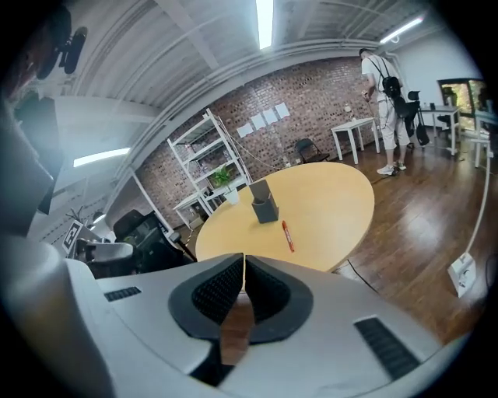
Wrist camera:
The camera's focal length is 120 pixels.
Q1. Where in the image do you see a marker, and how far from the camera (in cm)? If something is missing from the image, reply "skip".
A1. (x=288, y=236), 35cm

